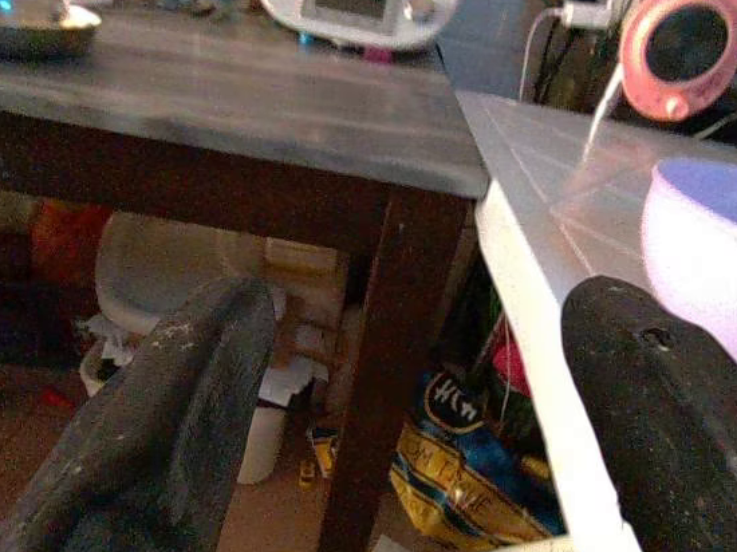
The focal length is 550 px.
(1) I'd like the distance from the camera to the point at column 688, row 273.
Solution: ~0.20 meters
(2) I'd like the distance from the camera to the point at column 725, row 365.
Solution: ~0.07 meters
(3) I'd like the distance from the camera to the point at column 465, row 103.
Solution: ~0.60 meters
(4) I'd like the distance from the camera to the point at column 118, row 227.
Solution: ~0.98 meters
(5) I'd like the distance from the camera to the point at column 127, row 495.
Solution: ~0.06 meters
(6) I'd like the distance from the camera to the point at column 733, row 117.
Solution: ~0.71 meters
